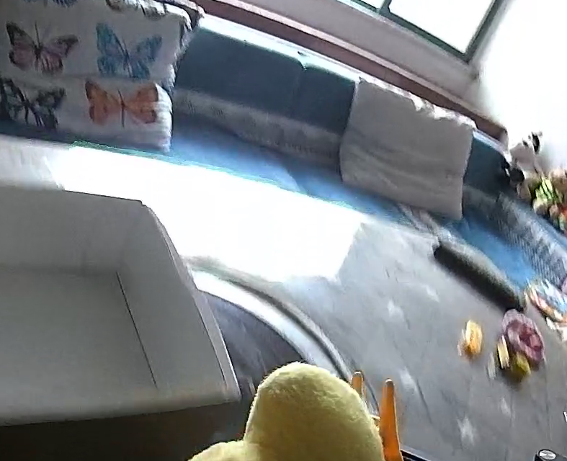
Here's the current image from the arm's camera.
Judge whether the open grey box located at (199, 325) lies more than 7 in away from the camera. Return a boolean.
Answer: True
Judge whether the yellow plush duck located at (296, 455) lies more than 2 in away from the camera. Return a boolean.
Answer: True
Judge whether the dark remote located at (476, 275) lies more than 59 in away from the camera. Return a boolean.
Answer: False
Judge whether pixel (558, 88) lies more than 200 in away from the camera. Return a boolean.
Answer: False
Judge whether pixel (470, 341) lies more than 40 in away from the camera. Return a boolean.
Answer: False
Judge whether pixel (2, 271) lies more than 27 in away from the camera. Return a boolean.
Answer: False
